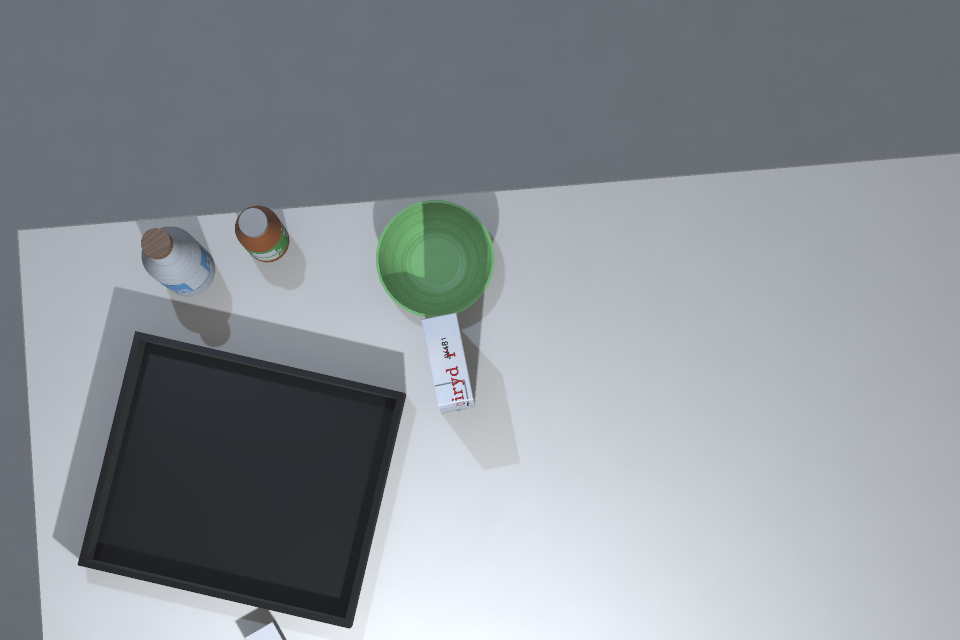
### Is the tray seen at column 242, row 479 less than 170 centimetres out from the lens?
no

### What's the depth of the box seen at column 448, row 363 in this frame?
about 212 centimetres

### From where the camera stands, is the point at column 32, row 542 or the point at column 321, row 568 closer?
the point at column 321, row 568

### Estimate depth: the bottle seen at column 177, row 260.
about 212 centimetres

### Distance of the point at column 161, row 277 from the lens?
about 214 centimetres

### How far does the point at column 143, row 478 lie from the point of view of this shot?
about 227 centimetres

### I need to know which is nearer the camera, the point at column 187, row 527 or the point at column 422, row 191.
the point at column 187, row 527

